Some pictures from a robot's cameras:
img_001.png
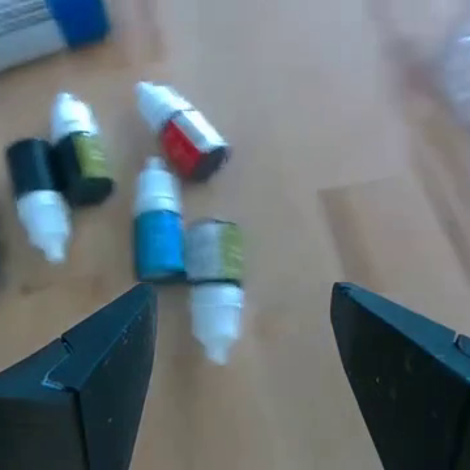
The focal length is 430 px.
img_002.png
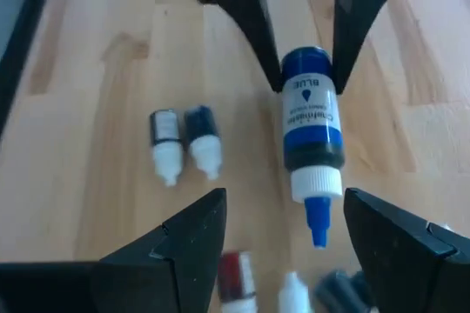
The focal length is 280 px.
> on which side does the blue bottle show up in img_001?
left
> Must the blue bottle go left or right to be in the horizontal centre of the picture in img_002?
left
